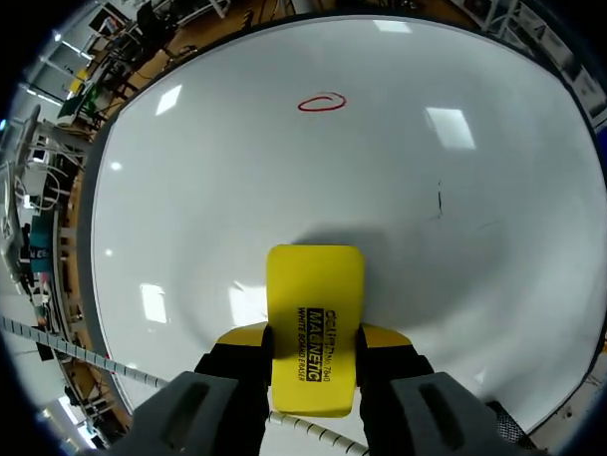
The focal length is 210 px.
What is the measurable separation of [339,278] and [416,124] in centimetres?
12.3

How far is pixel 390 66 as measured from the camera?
132 mm

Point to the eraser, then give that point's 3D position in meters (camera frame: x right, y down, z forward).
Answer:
(315, 280), at (0.005, 0.024, 0.093)

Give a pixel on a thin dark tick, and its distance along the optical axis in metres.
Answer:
(440, 199), 0.116 metres

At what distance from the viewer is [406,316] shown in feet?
0.371

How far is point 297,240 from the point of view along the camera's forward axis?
134 millimetres

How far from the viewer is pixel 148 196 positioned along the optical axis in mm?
174

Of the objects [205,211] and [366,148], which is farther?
[205,211]

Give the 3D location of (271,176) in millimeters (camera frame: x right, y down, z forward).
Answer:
(-22, -36, 143)

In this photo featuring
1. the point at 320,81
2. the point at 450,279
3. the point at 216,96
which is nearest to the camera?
the point at 450,279

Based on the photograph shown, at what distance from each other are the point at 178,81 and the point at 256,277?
0.274 m

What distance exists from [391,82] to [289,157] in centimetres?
10.7

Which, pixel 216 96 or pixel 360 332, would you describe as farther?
pixel 216 96

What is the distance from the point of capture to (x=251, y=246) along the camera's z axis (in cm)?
14.1

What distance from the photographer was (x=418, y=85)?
0.411 ft

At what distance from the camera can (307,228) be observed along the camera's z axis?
0.133 m

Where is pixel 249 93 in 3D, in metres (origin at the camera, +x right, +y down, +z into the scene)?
(-0.050, -0.122, 0.158)

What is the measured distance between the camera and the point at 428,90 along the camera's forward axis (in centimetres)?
12.3

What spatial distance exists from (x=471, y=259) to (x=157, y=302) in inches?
10.41
